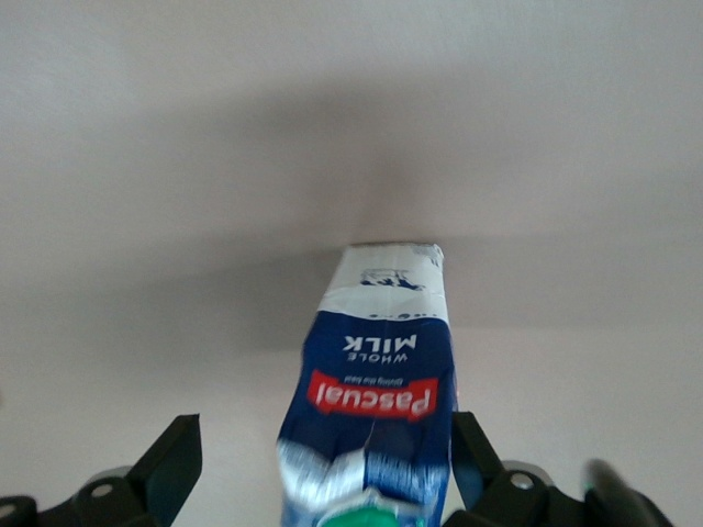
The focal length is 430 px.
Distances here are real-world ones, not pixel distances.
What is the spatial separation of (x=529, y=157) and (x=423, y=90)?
84 millimetres

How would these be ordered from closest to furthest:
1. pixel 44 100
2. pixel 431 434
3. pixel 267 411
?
pixel 431 434
pixel 44 100
pixel 267 411

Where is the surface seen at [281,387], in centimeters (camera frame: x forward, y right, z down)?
(40.1, -6.9, 11.5)

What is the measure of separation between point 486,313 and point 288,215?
0.573 ft

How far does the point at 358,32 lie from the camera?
0.854 ft

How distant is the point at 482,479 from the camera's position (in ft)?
0.37

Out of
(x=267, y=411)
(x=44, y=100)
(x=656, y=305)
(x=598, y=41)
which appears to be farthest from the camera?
(x=267, y=411)

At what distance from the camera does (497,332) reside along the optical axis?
1.144 feet

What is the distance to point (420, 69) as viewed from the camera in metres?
0.27

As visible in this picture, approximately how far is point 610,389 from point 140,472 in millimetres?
378

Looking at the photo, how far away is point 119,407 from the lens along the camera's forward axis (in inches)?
17.27

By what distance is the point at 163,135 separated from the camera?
11.91 inches

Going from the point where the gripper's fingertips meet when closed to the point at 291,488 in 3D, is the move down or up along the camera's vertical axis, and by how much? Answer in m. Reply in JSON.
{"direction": "down", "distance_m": 0.024}

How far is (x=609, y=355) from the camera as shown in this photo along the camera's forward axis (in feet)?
1.14

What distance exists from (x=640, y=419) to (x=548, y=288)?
16.8cm

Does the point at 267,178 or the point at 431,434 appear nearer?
the point at 431,434

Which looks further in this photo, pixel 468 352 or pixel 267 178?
pixel 468 352

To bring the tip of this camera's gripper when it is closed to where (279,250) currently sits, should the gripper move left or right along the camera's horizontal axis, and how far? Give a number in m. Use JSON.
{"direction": "left", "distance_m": 0.048}

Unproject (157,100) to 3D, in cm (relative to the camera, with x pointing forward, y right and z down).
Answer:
(29.2, -13.6, -11.4)

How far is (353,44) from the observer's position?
0.864ft

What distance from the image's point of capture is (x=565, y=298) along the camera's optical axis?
32.8 centimetres

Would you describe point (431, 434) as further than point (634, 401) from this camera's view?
No

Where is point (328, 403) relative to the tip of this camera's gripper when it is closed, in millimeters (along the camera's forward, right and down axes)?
(13, 0, -2)

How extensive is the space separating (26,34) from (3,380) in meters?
0.35

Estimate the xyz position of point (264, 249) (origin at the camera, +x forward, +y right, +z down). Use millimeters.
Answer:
(336, -71, -12)

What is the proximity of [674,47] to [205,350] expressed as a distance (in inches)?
16.16

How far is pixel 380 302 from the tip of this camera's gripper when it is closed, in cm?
8.6
